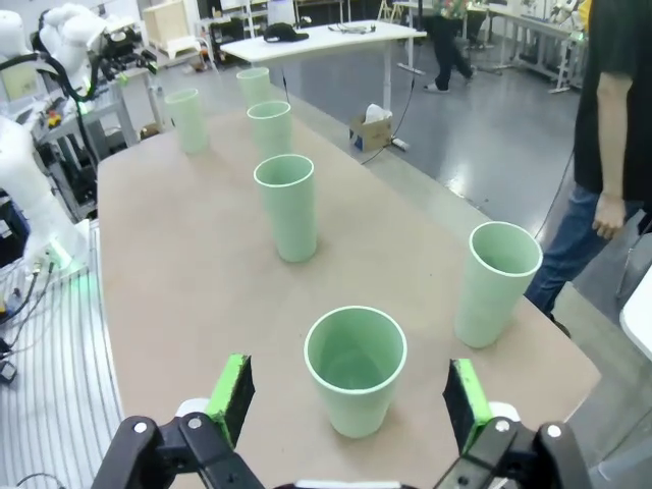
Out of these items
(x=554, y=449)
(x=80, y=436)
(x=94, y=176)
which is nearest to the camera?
(x=554, y=449)

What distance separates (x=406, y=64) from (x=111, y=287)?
15.696ft

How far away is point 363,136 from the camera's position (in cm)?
254.4

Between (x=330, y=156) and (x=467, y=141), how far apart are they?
7.704 ft

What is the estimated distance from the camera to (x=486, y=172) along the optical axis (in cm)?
239.9

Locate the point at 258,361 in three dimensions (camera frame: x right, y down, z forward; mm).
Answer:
(-92, 143, 482)

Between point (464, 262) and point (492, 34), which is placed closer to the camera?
point (464, 262)

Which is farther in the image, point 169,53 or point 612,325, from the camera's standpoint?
point 169,53

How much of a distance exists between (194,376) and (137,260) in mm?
299

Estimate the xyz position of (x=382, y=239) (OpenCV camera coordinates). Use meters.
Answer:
(0.100, -0.030, 0.629)

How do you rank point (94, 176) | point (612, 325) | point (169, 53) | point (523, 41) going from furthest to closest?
point (523, 41) > point (94, 176) > point (169, 53) > point (612, 325)

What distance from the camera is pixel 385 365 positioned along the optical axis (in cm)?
34.8

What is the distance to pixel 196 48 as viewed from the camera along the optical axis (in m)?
2.020

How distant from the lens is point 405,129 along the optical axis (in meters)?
2.925

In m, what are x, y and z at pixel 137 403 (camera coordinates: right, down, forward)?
(-0.265, 0.206, 0.436)

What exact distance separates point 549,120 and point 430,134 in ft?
4.870

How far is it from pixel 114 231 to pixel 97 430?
0.425 metres

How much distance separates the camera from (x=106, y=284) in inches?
23.72

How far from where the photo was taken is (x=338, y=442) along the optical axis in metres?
0.393

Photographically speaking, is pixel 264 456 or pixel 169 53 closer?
pixel 264 456

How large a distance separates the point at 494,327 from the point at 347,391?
24.7 centimetres

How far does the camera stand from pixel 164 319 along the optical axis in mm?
540

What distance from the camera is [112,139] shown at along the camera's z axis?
2646mm
